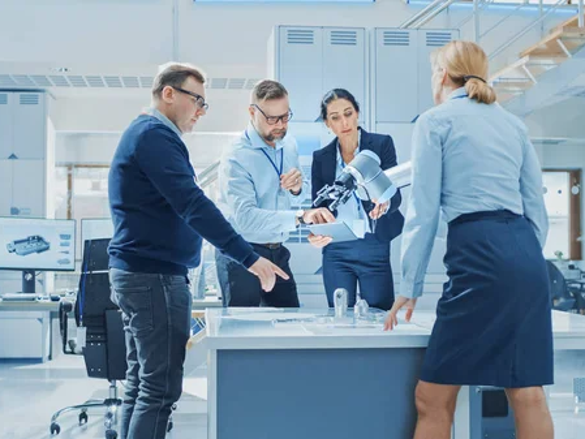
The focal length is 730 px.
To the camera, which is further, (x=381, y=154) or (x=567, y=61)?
(x=567, y=61)

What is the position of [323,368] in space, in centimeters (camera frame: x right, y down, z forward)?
(8, 36, 180)

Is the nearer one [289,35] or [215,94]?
[289,35]

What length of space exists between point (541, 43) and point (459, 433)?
171 inches

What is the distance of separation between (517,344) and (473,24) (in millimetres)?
5479

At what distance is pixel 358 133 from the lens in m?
2.96

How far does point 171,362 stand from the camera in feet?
6.93

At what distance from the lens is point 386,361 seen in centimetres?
182

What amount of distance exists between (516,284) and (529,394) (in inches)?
10.7

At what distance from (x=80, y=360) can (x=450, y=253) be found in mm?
5946

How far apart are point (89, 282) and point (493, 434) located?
7.98 feet

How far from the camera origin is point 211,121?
8.78 metres

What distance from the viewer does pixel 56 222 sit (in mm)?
5289

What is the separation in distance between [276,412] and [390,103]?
122 inches

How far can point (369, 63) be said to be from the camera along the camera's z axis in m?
4.57

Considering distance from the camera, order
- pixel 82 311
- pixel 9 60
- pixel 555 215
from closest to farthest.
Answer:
pixel 82 311 < pixel 9 60 < pixel 555 215

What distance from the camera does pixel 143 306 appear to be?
210cm

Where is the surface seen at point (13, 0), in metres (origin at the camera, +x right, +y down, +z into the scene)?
(-2.45, -1.92, 6.49)

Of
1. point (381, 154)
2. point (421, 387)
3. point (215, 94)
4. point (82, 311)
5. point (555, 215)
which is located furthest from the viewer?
point (555, 215)

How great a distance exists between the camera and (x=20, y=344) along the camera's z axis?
7.12m

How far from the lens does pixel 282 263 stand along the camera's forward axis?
2.90 m

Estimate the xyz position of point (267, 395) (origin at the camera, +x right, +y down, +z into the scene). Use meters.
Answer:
(-0.06, 0.43, 1.78)

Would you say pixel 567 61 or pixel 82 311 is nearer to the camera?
pixel 82 311
